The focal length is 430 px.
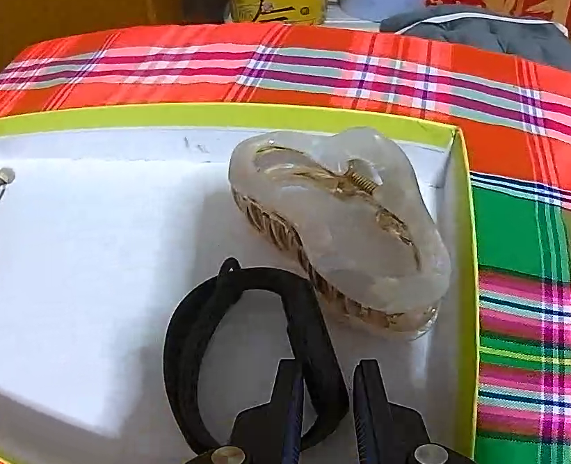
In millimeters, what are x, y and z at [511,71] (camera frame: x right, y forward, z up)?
(142, 234, 107)

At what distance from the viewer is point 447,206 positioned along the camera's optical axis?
15.7 cm

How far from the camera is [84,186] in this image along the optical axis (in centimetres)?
20.1

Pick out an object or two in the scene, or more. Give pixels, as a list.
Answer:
- black hair band [195, 350]

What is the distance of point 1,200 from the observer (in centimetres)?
20.6

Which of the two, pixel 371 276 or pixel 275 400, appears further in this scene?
pixel 371 276

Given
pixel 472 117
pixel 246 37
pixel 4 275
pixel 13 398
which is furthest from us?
pixel 246 37

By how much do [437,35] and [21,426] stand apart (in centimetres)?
76.8

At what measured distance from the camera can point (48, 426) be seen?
132 millimetres

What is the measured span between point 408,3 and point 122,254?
2.821ft

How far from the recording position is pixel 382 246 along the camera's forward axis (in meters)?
0.125

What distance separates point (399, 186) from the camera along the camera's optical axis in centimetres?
13.1

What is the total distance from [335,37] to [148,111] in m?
0.141

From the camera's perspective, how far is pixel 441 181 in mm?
171

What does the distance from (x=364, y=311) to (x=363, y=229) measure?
0.025 metres

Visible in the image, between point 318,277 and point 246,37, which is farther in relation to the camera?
point 246,37

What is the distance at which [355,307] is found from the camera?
0.124 metres

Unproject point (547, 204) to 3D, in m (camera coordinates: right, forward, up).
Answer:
(0.121, 0.172, 0.015)
